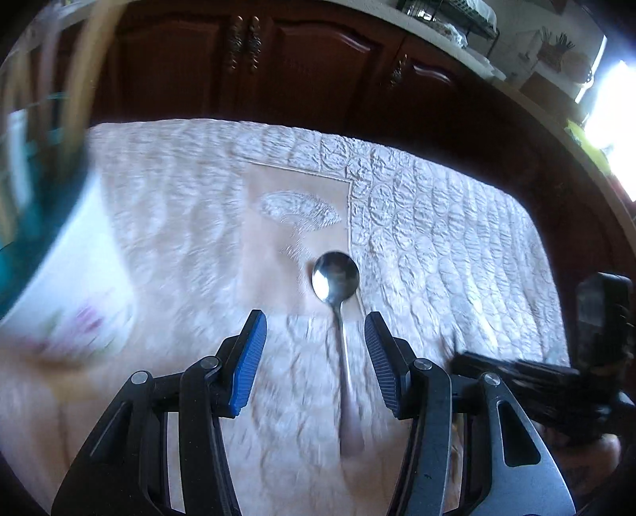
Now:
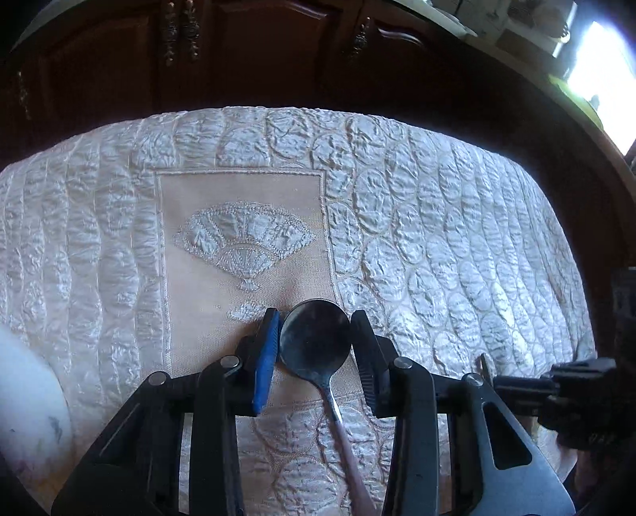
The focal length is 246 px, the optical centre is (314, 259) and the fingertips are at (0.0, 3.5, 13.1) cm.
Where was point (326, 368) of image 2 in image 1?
[339, 294]
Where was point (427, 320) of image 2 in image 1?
[408, 286]
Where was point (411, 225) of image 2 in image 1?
[406, 225]
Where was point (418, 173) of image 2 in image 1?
[416, 191]
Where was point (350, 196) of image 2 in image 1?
[367, 198]
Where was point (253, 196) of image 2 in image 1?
[306, 188]
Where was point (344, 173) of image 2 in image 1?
[365, 183]
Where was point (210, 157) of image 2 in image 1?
[283, 159]
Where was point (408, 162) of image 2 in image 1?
[409, 183]
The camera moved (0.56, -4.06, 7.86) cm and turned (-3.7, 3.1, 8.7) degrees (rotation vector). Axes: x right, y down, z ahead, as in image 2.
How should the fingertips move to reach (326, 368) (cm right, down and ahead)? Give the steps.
In image 1: (339, 294)
Lens distortion: too large to triangulate
Depth ≈ 11.0 cm
Right of the camera ≈ 0.6 cm
Down from the camera ≈ 5.2 cm
From the fingertips = (right, down, depth) - fingertips = (0.6, 5.2, 11.0) - (0.0, 3.5, 13.1) = (0.6, 1.7, -2.1) cm
Would closing now pinch that exact spot? maybe
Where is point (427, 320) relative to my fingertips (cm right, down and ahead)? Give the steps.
In image 1: (408, 286)
Lens distortion: too large to triangulate
Depth ≈ 14.1 cm
Right of the camera ≈ 7.2 cm
Down from the camera ≈ 3.9 cm
From the fingertips = (right, down, depth) - fingertips = (7.2, 3.9, 14.1) - (0.0, 3.5, 13.1) = (7.2, 0.4, 1.0) cm
Would closing now pinch that exact spot? no
